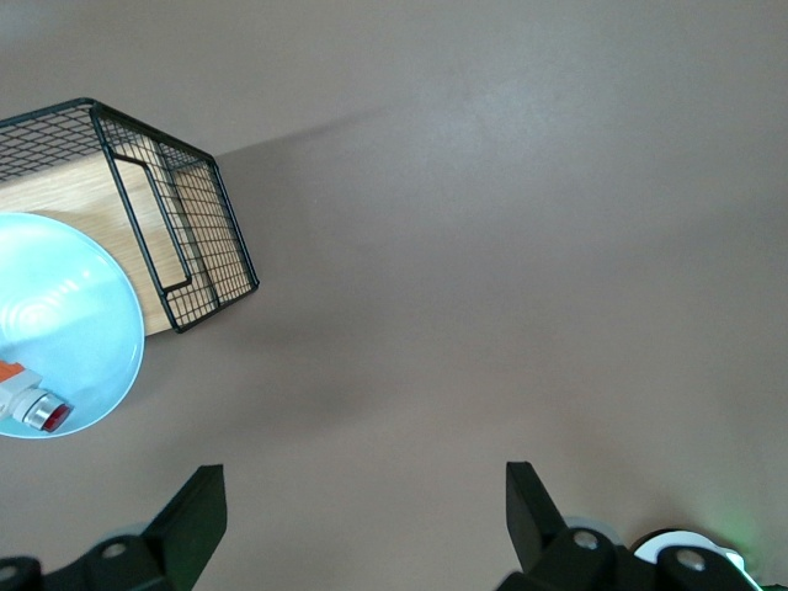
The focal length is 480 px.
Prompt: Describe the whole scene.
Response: A black wire basket or rack with a light wood-look base sits at the left of a plain surface. In front of it is a light blue round dish holding a white and orange object with a shiny metallic ring and a dark red end. Black gripper parts show along the bottom edge, with a whitish curved item and a faint green glow near the right-hand one.

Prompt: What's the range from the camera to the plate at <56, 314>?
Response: about 393 mm

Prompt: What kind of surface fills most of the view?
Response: It is a plain, smooth, greyish-beige surface.

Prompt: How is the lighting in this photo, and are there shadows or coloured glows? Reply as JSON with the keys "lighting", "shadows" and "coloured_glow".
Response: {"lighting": "soft and somewhat dim", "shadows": true, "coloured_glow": "green, at the lower right"}

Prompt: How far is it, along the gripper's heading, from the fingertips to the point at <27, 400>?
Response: about 219 mm

